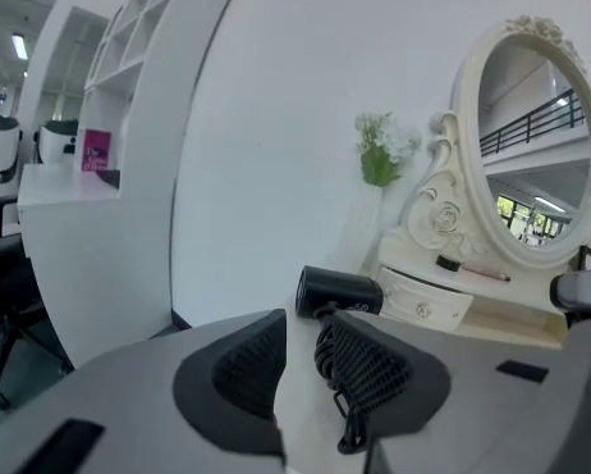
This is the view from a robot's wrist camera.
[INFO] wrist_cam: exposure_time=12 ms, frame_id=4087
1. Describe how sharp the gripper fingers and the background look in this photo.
The image is somewhat soft overall, with the nearest parts of the gripper and the distant background looking blurry.
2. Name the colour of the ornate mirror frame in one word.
Cream
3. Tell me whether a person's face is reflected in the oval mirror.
No, no face is reflected in the mirror.
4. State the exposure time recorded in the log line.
12 ms
5. Looking at this photo, what's the depth of point (179, 100)?
I'd estimate 0.624 metres.
6. How far is point (329, 203) to the hair dryer located at (339, 292)?
Best guess: 0.306 metres.
7. Say whether the hair dryer located at (339, 292) is located less than 0.1 metres from the camera that shot this. Return a boolean.
False
